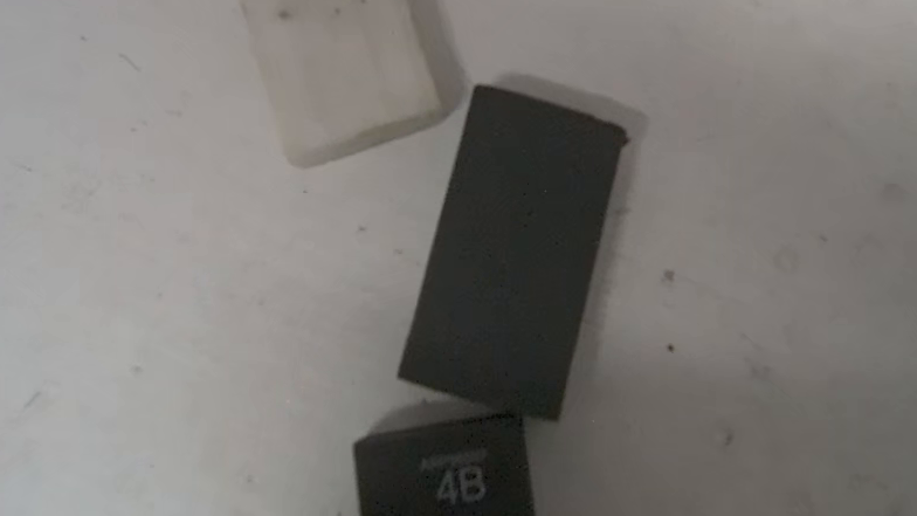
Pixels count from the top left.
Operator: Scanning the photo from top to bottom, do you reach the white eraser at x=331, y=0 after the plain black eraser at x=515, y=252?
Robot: no
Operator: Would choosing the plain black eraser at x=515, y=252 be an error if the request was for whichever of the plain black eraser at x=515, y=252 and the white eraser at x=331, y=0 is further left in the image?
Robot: yes
